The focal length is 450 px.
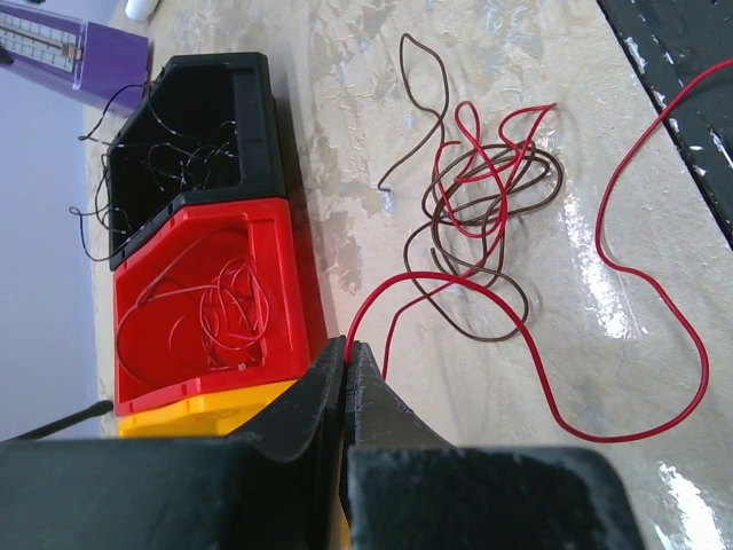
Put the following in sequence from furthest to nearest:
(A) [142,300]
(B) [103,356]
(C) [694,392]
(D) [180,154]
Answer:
(B) [103,356] → (D) [180,154] → (A) [142,300] → (C) [694,392]

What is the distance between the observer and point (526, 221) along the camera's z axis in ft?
0.70

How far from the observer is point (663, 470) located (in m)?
0.17

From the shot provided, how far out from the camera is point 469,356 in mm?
231

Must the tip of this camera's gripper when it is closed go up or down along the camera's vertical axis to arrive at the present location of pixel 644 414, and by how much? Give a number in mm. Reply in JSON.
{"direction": "down", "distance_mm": 29}

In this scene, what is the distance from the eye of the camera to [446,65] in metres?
0.25

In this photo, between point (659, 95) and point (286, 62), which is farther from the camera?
point (286, 62)

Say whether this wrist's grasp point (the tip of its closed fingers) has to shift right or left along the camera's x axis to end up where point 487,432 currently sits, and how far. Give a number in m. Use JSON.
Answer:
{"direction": "right", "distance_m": 0.064}

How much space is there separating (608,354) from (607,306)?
0.066ft

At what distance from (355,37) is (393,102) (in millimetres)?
67

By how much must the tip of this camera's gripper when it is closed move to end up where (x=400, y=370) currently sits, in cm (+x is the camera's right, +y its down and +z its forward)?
(2.4, 2.9, 11.2)

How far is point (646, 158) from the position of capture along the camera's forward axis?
0.18 metres

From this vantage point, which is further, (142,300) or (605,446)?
(142,300)

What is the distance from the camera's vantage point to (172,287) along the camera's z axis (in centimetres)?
37.8

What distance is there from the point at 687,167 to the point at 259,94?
270mm

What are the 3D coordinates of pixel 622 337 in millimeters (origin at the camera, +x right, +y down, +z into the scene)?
(102, 24, 183)

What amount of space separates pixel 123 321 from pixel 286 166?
0.18 metres

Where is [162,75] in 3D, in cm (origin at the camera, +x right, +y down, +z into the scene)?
(-15.9, -15.3, 33.1)

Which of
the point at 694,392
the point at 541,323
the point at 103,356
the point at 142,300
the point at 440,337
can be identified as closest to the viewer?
the point at 694,392

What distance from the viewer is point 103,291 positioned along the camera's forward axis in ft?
2.06

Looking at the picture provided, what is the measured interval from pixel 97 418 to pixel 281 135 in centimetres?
50.9

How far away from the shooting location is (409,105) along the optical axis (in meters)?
0.27

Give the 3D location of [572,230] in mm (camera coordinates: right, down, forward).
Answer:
(89, -21, 199)

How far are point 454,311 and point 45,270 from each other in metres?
0.68

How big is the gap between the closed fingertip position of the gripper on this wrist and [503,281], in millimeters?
105

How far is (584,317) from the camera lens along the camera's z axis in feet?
0.63
